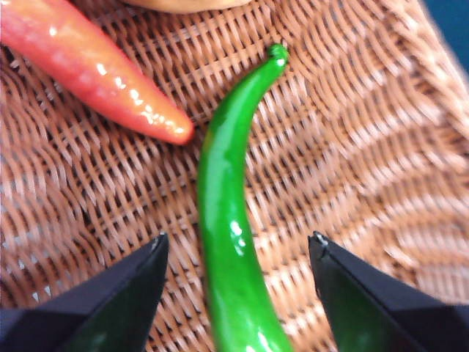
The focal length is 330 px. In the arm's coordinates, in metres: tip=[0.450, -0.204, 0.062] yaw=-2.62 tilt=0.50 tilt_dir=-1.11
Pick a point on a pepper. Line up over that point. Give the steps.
Pepper: at (232, 227)
Where the gripper would land: (239, 242)
Error right in the image ≈ -0.002 m
Error up in the image ≈ 0.006 m
Image right, in the arm's axes = (cos(yaw), sin(yaw)) = (cos(-2.62), sin(-2.62)) = (-0.867, -0.498)
Image up, in the arm's axes = (-sin(yaw), cos(yaw)) = (0.498, -0.867)
Move = error right · image right + error up · image up = -0.002 · (-0.867, -0.498) + 0.006 · (0.498, -0.867) = (0.005, -0.004) m
New position = tip + move = (0.450, -0.204) + (0.005, -0.004) = (0.455, -0.208) m
Distance to move = √(0.005² + (-0.004)²) = 0.006 m
Lined up before the move (within 0.02 m)? 0.006 < 0.02, so yes
